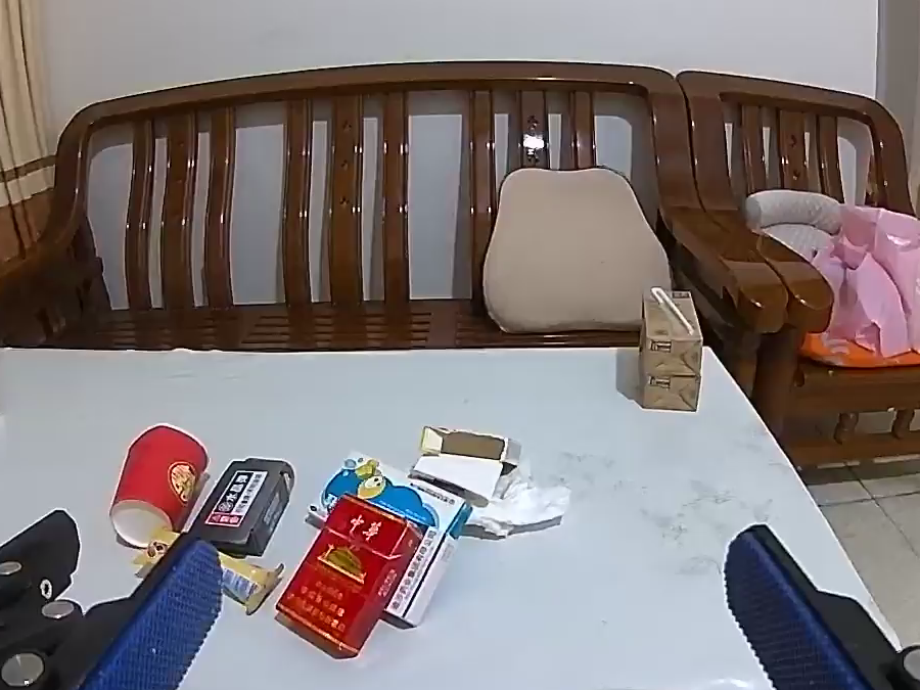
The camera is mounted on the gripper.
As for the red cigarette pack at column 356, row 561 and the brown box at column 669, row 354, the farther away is the brown box.
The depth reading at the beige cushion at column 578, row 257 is 1309 mm.
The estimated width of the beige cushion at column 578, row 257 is 382 mm.
